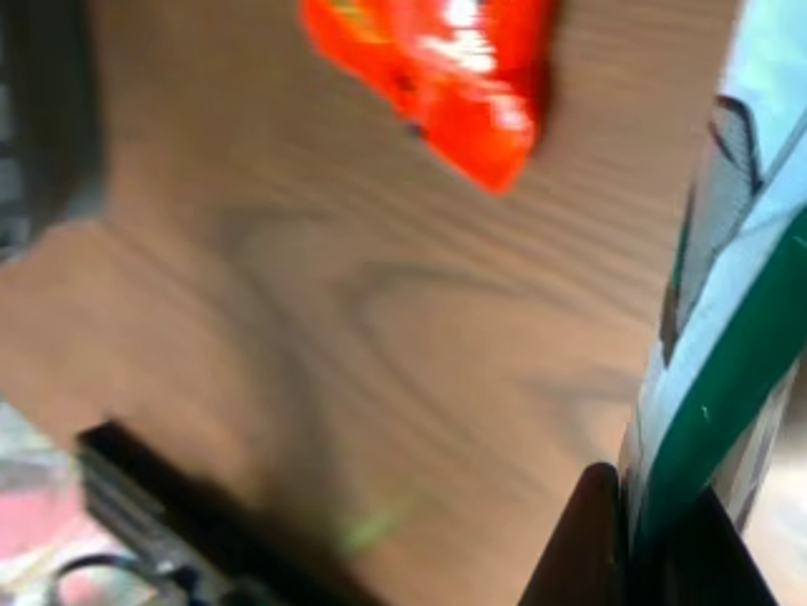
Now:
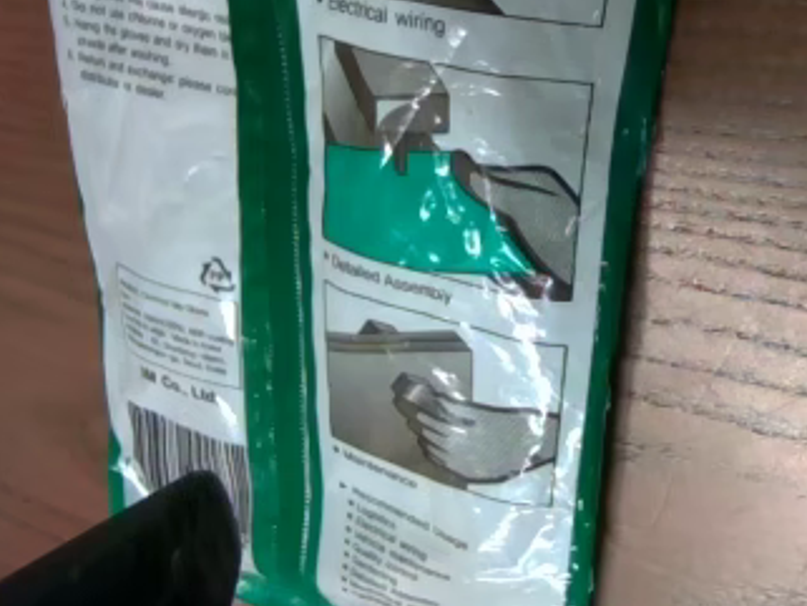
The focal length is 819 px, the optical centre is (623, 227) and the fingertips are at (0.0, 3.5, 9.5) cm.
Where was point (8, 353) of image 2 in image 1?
[520, 331]
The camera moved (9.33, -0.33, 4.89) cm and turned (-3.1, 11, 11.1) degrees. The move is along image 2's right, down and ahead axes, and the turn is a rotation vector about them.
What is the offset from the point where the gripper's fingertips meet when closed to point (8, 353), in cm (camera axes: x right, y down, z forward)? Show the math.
In image 1: (520, 331)
Lens distortion: small
Corrected for the turn = (520, 331) rotated by (3.1, -11, -11.1) degrees = (375, 324)
Disparity in x = 375 - 8 = 367 px
Pixels from centre = 375 - 623 = -248 px
Depth = (focal length * move right - pixels from centre * move ahead) / disparity = (819 * 9.33 - (-248) * 4.89) / 367 = (7641.27 - (-1212.72)) / 367 = 8853.99 / 367 = 24.1 cm
Right of the camera ≈ -18.3 cm
Down from the camera ≈ 3.7 cm
From the fingertips = (right, down, depth) - fingertips = (-18.3, 3.7, 24.1) - (0.0, 3.5, 9.5) = (-18.3, 0.2, 14.6) cm
Between the fingers? no
